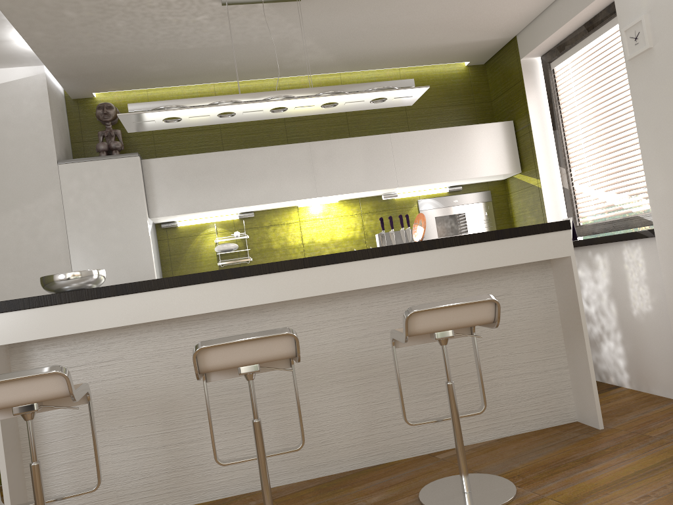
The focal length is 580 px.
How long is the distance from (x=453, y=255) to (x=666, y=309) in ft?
4.63

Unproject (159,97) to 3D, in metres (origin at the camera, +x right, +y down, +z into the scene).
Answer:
(-1.40, -1.22, 4.59)

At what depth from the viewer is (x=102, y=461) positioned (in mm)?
2844

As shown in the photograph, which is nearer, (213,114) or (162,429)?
(162,429)

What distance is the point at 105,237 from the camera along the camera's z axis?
401 centimetres

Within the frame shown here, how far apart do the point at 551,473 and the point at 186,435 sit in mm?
1747

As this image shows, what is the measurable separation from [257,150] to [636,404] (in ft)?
9.98

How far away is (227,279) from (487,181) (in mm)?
2935

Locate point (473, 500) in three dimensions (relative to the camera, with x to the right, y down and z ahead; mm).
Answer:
(570, 1032, 2424)

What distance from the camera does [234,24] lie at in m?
3.64

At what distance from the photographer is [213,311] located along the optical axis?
9.15 ft

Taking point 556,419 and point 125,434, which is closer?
point 125,434

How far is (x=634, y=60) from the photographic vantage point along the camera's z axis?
3228mm

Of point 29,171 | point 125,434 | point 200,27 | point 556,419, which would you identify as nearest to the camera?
point 125,434

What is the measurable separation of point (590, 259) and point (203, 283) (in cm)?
272

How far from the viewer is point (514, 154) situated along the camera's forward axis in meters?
4.75

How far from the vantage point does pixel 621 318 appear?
3.82 meters

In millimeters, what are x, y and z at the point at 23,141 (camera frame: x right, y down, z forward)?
(-2119, -751, 3952)

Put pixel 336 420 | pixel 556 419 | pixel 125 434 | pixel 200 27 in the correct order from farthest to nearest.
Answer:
pixel 200 27 → pixel 556 419 → pixel 336 420 → pixel 125 434

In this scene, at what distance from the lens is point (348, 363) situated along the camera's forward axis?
3097 millimetres

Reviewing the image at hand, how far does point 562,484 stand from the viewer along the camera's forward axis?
2483mm

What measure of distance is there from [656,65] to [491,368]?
1839 mm
